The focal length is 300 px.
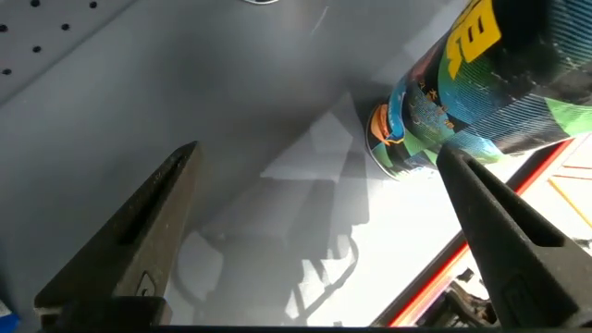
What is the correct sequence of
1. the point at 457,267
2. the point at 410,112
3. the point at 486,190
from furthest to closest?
the point at 457,267 > the point at 410,112 > the point at 486,190

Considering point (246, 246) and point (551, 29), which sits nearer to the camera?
point (551, 29)

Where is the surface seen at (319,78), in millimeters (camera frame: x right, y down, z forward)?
(16, -61, 199)

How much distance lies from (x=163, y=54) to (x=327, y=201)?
0.469 feet

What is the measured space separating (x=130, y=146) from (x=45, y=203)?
0.059 meters

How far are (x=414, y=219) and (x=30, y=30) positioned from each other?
0.268m

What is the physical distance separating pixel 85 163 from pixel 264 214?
0.113 metres

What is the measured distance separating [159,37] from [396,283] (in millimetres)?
217

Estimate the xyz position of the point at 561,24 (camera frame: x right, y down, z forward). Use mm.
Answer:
(55, -30, 62)

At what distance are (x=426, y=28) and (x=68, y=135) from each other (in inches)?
9.62

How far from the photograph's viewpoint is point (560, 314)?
67mm

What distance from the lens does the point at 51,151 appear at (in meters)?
0.181

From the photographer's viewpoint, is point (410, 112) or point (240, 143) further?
point (240, 143)

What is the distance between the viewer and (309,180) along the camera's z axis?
186mm

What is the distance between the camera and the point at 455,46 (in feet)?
0.310

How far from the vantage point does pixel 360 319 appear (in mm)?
175

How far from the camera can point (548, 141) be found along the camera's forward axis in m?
0.089

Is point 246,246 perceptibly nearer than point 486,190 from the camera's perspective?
No

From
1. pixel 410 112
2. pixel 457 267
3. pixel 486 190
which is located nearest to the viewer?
pixel 486 190

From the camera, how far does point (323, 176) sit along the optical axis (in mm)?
187

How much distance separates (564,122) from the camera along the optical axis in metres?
0.078

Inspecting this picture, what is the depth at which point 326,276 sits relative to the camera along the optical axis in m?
0.179

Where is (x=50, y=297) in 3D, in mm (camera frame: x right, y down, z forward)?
(-53, 27, 64)
